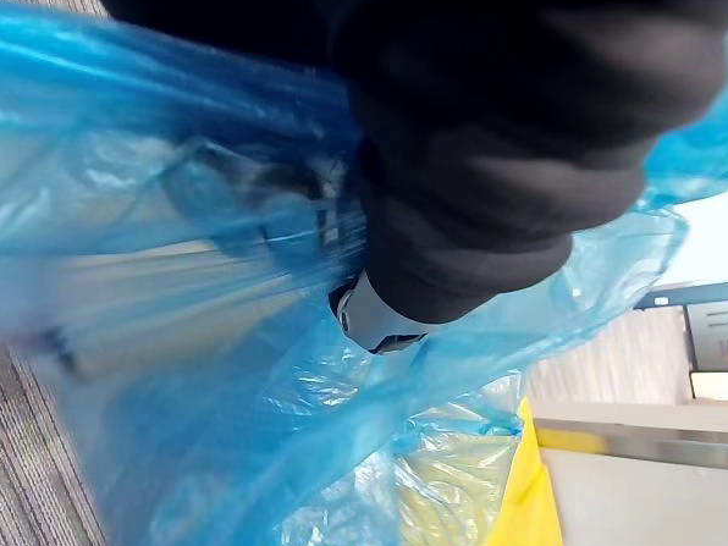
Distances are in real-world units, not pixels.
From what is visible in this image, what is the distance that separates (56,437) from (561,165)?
1.941ft

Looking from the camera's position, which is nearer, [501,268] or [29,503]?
[501,268]

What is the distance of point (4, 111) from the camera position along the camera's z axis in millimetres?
113

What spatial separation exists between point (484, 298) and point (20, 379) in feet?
1.807

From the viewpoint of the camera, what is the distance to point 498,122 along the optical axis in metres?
0.064

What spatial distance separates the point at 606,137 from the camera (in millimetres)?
60

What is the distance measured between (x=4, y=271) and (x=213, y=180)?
8.5 cm

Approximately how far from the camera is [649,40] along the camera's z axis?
49 mm

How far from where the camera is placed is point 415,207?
8.4 cm

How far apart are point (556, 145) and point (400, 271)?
48mm

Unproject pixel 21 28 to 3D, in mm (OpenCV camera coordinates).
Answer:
(-92, -66, 102)

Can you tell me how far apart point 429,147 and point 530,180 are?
2.0cm

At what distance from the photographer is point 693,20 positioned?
48 mm

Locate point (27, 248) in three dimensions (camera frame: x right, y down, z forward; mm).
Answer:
(-112, -8, 129)

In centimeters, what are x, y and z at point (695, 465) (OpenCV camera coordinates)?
(40.5, 23.6, 42.9)

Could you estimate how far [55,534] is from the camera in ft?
1.419

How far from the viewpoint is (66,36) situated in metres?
0.106

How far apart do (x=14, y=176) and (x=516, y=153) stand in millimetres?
145

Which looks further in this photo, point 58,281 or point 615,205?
point 58,281

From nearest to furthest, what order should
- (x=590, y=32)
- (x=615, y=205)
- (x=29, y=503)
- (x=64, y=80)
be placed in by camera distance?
1. (x=590, y=32)
2. (x=615, y=205)
3. (x=64, y=80)
4. (x=29, y=503)

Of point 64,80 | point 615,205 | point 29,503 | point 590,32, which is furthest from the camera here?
point 29,503

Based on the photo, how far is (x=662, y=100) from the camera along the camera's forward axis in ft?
0.176

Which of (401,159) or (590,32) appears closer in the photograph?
(590,32)
